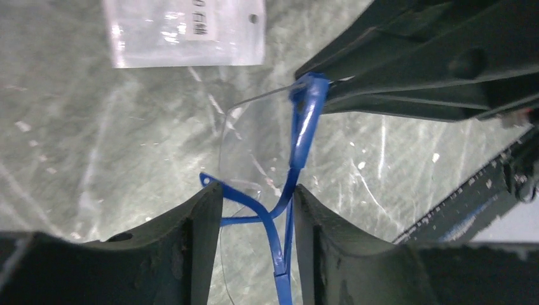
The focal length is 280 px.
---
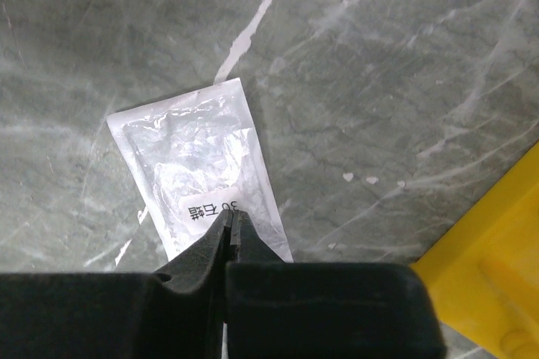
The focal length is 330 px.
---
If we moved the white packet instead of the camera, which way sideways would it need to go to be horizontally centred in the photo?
right
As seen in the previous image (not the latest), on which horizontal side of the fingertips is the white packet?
left
